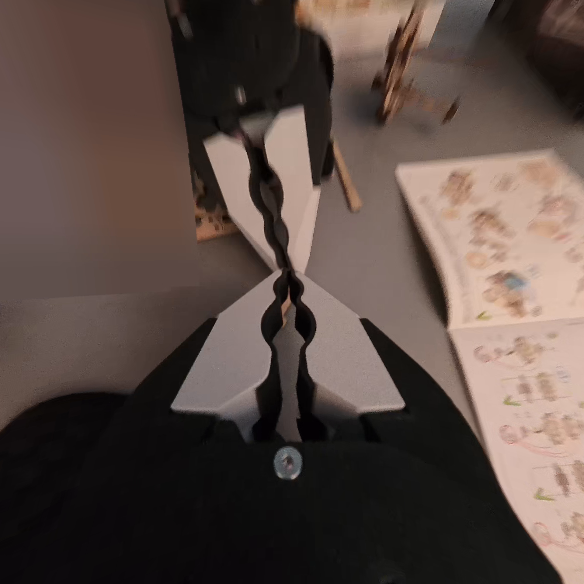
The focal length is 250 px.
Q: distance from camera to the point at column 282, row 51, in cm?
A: 12.1 cm
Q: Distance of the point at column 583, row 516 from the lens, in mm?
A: 134 mm
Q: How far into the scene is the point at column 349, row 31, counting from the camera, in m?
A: 0.259 m
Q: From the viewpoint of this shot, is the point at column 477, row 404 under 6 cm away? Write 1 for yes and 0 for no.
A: 0
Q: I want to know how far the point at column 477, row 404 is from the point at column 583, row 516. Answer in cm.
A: 7.1 cm
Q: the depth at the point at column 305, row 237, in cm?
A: 15.7 cm
